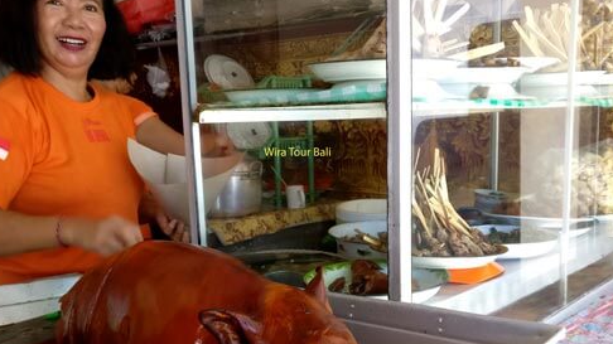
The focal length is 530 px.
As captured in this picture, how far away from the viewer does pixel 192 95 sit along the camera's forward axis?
103 centimetres

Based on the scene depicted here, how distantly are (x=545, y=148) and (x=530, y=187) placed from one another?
0.32ft

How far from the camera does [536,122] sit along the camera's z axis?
4.04 feet

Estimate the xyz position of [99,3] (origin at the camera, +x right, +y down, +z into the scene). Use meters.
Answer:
(-0.56, -0.45, 1.41)

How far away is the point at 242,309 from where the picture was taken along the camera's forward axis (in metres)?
0.51

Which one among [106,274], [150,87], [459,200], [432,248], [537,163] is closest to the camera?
[106,274]

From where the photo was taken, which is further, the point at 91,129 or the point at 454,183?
the point at 91,129

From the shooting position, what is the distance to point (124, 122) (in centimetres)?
155

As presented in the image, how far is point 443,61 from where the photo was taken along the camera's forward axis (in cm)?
88

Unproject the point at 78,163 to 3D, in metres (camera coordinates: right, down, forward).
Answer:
(-0.59, -0.02, 1.36)

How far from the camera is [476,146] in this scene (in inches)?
43.0

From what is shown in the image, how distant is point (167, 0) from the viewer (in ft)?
8.68

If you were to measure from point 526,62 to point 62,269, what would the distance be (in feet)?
3.90

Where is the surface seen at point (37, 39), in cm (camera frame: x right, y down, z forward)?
(-68, -34, 133)

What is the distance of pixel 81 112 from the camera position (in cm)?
141

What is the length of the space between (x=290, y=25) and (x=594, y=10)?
79 cm

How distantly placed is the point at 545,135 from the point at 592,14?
35 centimetres

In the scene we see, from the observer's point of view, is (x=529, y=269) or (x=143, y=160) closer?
(x=529, y=269)

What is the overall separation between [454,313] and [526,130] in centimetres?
79

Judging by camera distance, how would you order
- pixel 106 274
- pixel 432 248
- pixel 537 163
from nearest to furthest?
pixel 106 274, pixel 432 248, pixel 537 163

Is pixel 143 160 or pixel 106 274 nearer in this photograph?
pixel 106 274

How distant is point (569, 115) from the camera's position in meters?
1.18

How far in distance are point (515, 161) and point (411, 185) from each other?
53cm
